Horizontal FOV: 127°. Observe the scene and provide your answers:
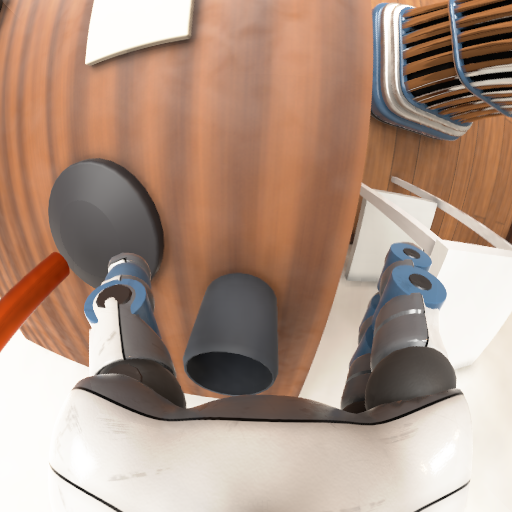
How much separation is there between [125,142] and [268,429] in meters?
0.191

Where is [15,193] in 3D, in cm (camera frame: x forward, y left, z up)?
(16.2, 28.8, 7.5)

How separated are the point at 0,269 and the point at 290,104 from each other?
503 millimetres

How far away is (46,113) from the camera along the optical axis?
12.2 cm

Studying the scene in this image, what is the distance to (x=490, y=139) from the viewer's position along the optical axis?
2.148 feet

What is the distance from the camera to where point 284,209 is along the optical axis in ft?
0.545

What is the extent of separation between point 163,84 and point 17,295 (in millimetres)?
168

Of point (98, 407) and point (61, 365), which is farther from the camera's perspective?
point (61, 365)

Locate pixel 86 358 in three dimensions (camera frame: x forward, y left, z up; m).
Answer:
(0.315, 0.310, -0.187)

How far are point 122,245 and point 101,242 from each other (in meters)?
0.020

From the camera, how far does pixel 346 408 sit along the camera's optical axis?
6.4cm

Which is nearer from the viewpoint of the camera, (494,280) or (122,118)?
(122,118)

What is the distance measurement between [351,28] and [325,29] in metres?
0.019

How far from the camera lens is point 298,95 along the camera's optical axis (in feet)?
0.409

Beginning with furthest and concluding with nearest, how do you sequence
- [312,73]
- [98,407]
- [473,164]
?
[473,164], [312,73], [98,407]

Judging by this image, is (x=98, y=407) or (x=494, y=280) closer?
(x=98, y=407)

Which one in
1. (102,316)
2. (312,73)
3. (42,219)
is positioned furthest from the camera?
(42,219)

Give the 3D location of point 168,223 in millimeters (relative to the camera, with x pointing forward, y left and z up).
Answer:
(176, 70, 26)

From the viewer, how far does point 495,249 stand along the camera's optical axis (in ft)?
0.788

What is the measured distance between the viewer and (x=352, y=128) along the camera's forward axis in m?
0.133

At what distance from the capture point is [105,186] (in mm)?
145

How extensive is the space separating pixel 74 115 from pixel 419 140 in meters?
1.140

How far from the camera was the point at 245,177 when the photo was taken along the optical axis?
0.511ft
